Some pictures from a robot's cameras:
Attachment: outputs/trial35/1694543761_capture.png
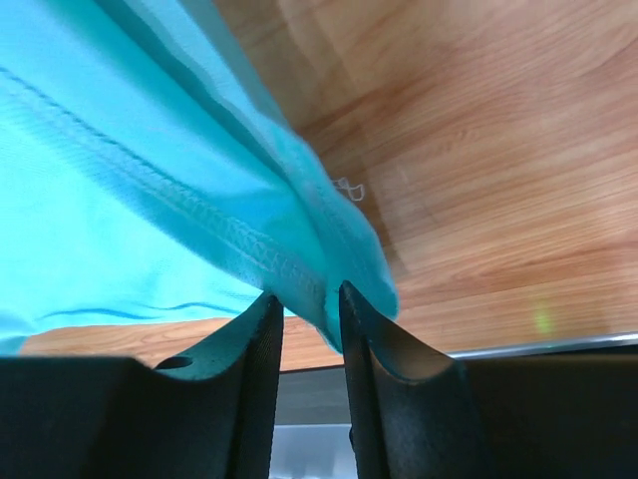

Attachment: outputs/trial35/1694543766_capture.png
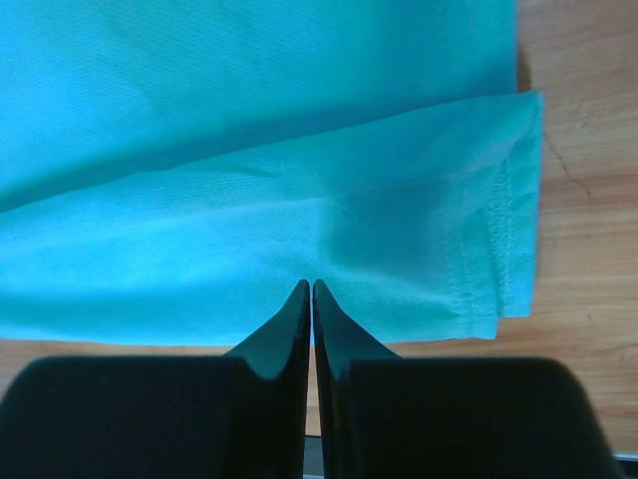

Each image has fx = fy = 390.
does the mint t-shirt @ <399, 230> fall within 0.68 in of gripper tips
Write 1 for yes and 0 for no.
0
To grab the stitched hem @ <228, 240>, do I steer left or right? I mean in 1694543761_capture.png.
left
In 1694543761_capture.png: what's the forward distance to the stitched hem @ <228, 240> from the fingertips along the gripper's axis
approx. 0.4 in
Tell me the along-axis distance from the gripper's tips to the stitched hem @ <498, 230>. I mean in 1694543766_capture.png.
approx. 0.2 in
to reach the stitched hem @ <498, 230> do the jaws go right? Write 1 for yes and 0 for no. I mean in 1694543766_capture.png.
1
